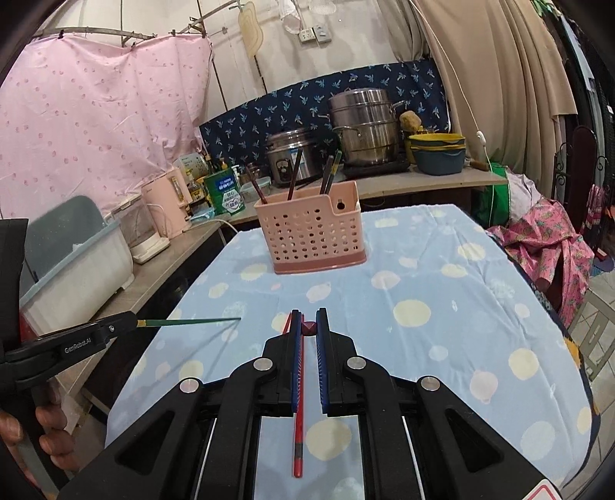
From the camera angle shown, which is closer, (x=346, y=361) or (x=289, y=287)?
(x=346, y=361)

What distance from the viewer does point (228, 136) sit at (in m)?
1.25

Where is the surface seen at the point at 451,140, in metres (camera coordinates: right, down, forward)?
(0.498, -0.413, 0.651)

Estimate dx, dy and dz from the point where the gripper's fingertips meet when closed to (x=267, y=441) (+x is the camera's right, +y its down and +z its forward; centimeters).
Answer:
(-4.5, 15.6, 6.4)

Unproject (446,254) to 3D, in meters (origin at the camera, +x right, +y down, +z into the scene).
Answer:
(0.253, -0.007, 0.390)

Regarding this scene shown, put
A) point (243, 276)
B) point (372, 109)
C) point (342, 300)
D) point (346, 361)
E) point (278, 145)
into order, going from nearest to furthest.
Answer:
point (346, 361) → point (342, 300) → point (243, 276) → point (372, 109) → point (278, 145)

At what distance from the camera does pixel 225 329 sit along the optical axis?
1.193 ft

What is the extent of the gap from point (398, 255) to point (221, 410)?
0.42 metres

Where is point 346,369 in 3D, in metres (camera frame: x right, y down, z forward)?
(0.012, 0.036, 0.072)

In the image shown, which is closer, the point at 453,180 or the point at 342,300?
the point at 342,300

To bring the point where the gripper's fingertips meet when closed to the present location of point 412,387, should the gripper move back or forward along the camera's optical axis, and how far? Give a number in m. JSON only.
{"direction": "back", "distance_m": 0.065}

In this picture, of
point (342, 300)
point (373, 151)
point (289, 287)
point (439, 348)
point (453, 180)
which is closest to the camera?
point (439, 348)

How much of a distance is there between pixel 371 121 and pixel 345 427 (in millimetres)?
931

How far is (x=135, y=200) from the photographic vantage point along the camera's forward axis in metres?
0.63

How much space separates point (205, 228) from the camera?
773 millimetres

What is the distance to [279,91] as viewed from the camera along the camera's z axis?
1.06 meters

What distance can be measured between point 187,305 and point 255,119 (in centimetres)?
114.5

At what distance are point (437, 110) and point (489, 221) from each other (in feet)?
1.96

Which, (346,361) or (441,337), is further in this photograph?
(441,337)

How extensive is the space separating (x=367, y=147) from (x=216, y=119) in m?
0.95

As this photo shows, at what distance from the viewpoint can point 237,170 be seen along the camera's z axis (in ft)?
4.42

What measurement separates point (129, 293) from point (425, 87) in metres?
1.46

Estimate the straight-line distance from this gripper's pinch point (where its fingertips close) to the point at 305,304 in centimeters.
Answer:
24.8

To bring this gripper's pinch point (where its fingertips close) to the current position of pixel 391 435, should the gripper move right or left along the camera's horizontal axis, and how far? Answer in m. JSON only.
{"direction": "right", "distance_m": 0.019}

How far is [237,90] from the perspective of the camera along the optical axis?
116.2 cm

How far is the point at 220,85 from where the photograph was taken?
1.14 meters

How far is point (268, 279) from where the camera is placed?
0.46 meters
